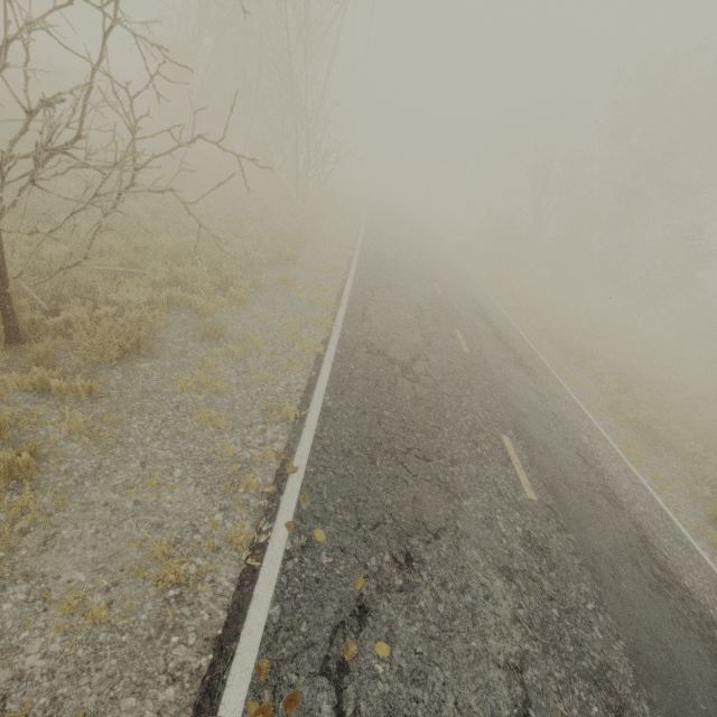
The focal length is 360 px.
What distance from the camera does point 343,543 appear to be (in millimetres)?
3879

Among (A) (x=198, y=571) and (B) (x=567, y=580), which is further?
(B) (x=567, y=580)

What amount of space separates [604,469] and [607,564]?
9.44 ft

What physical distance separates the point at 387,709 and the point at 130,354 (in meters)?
5.29

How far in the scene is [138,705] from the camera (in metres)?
2.50

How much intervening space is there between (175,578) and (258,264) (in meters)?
8.27

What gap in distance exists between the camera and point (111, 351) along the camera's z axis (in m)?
4.84

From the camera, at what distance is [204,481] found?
4.12 metres

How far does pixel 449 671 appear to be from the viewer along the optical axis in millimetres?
3182

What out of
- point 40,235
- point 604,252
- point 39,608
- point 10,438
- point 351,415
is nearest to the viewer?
point 39,608

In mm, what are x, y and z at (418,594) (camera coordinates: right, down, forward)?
(615, 2419, 3678)

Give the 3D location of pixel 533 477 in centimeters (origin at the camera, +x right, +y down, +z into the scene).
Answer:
(298, 203, 609)

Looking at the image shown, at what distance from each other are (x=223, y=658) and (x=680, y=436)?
12835 mm

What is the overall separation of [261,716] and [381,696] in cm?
94

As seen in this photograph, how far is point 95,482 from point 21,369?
7.08ft

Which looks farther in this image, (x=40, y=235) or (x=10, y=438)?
(x=40, y=235)

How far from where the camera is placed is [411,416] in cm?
635

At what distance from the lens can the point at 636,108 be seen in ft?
79.8

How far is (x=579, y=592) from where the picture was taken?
441cm

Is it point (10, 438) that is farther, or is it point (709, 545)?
point (709, 545)

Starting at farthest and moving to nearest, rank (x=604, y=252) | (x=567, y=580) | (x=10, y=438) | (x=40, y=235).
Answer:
(x=604, y=252) > (x=40, y=235) > (x=567, y=580) > (x=10, y=438)

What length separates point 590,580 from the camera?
4.64 m
